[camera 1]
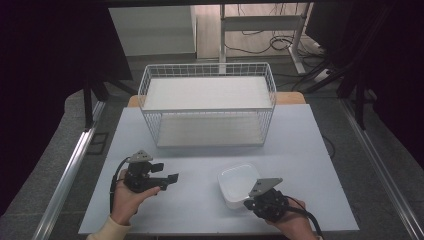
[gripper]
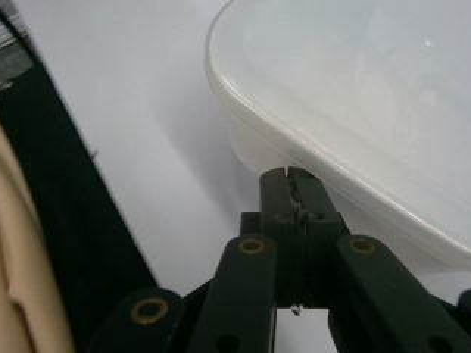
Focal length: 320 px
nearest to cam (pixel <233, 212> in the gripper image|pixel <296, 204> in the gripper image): pixel <296, 204> in the gripper image
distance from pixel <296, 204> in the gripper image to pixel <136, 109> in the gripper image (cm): 12.9
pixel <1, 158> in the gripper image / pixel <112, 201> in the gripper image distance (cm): 16.2
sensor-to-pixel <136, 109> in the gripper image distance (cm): 18.4
